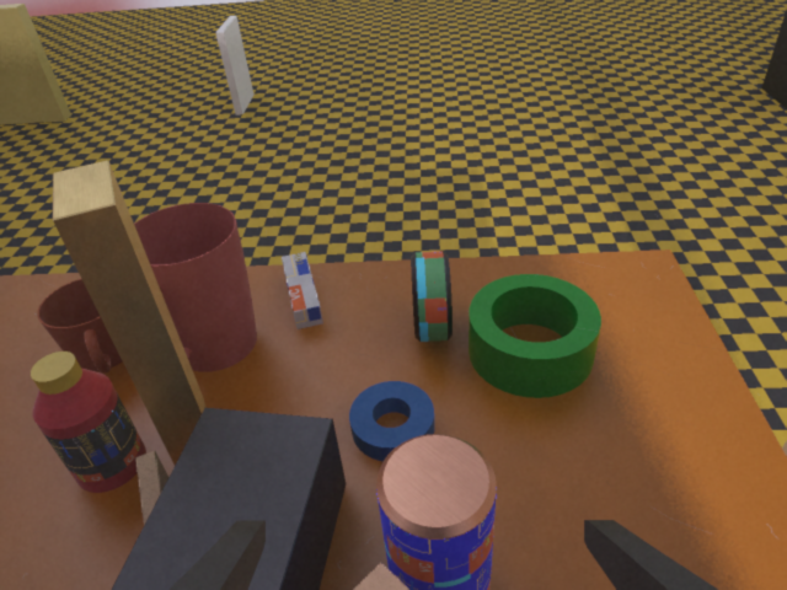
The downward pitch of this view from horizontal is 39°.
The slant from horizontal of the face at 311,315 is 89°.
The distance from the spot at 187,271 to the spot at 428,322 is 210 mm.
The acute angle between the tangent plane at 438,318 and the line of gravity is 10°.
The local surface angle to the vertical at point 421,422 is 90°.
